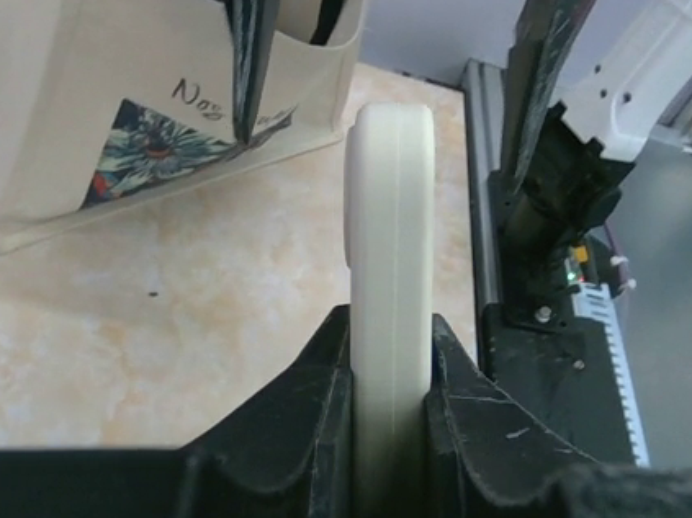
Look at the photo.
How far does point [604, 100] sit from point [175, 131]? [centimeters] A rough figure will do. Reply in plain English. Estimated: 32 cm.
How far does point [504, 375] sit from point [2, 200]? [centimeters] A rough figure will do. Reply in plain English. Estimated: 39 cm.
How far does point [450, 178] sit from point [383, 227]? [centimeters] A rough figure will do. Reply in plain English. Estimated: 63 cm.
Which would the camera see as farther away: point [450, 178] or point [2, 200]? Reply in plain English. Point [450, 178] is further away.
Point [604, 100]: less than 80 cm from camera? yes
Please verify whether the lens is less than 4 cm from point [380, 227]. no
